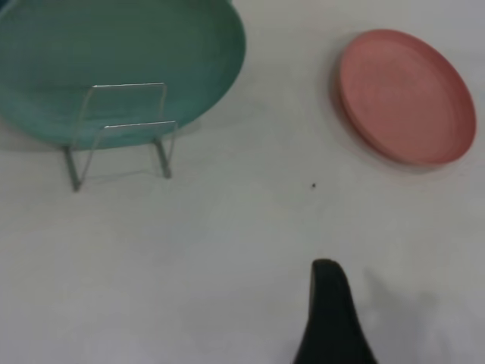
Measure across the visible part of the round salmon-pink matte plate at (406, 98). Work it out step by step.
Actual size ≈ 19.5 cm
Edges: (350, 43), (461, 155)
Apparent size = √((461 - 350)² + (155 - 43)²) = 158 px
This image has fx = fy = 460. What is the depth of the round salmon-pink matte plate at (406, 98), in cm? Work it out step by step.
Depth = focal length × actual size / apparent size = 460 × 19.5 / 158 = 56.8 cm
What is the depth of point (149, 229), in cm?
42.3
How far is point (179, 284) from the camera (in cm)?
41.2
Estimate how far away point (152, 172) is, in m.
0.445
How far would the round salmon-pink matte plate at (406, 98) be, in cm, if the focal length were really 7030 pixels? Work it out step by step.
Depth = focal length × actual size / apparent size = 7030 × 19.5 / 158 = 867.6 cm
